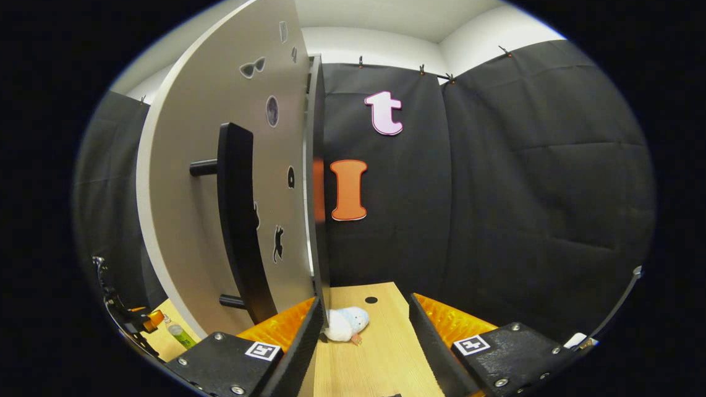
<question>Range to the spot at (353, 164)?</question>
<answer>28.4 inches</answer>
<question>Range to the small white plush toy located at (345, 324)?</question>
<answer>16.1 inches</answer>
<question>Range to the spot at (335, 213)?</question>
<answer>28.9 inches</answer>
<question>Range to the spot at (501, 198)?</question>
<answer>21.9 inches</answer>
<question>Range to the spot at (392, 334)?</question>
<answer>16.8 inches</answer>
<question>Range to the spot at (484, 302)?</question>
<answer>22.5 inches</answer>
